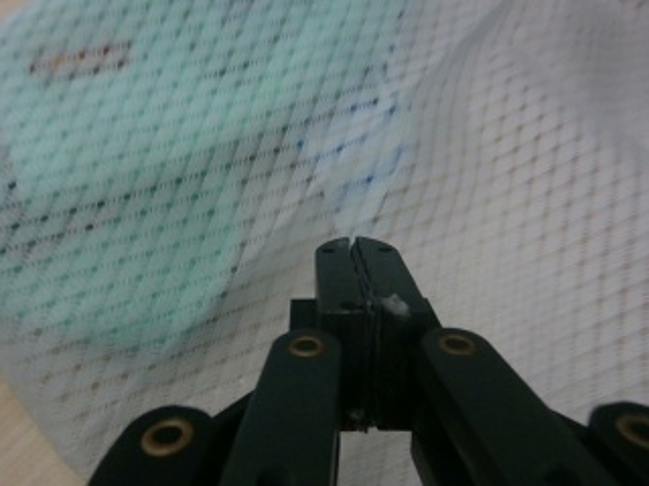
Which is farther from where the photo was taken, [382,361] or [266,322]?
[266,322]

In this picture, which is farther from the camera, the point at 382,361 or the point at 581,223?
the point at 581,223

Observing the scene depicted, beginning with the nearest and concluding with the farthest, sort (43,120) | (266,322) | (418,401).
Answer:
(418,401), (266,322), (43,120)

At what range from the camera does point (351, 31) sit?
16.9 centimetres

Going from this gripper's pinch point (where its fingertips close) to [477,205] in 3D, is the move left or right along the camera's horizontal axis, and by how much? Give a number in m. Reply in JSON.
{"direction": "right", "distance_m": 0.045}

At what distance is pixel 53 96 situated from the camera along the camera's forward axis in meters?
0.160

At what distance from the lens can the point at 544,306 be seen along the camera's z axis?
5.55 inches

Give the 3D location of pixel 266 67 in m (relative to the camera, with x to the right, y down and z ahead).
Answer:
(-0.022, -0.066, 0.164)

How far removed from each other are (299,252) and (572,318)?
89 mm

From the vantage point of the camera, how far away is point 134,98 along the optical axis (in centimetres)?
16.1

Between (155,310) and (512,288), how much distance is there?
11.2 cm

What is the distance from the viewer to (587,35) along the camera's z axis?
0.587ft

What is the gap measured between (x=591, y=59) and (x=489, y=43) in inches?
1.65

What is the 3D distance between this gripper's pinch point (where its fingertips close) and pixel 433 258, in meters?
0.044

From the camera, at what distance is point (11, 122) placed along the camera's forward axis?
0.510 ft

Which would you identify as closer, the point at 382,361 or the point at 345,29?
the point at 382,361

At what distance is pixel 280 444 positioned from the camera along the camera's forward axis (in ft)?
0.169

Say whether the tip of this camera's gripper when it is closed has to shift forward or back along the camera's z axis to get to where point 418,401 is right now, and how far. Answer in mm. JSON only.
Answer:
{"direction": "back", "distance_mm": 38}

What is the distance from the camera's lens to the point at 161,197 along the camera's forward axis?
14.8 centimetres

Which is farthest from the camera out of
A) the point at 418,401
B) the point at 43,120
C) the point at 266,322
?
the point at 43,120

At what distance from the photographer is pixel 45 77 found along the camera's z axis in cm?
16.2

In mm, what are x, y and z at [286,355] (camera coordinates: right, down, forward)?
(-6, 18, 69)

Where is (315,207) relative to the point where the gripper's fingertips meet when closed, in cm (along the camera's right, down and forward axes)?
(-1.1, -1.9, 3.3)

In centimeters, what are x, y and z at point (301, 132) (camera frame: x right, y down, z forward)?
(-0.9, -4.0, 15.9)

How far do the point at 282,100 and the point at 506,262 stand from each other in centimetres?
9.7

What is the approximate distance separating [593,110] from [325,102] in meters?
0.100

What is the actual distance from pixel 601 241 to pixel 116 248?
158mm
